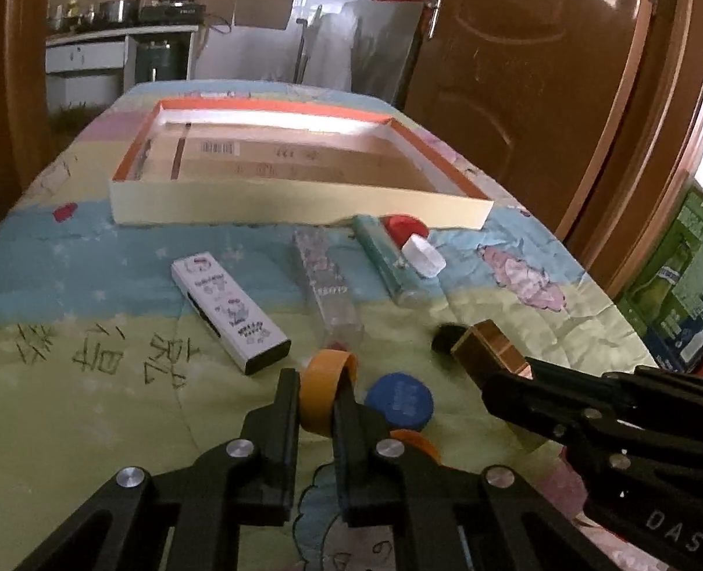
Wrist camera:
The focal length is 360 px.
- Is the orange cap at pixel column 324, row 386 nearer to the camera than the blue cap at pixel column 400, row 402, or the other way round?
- the orange cap
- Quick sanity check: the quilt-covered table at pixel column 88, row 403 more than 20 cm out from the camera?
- nope
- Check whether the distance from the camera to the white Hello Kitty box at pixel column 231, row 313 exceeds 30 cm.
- nope
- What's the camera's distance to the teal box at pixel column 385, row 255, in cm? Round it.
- roughly 23 cm
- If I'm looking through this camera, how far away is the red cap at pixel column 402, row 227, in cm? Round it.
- roughly 26 cm
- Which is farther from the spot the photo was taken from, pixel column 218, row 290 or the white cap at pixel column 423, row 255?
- the white cap at pixel column 423, row 255
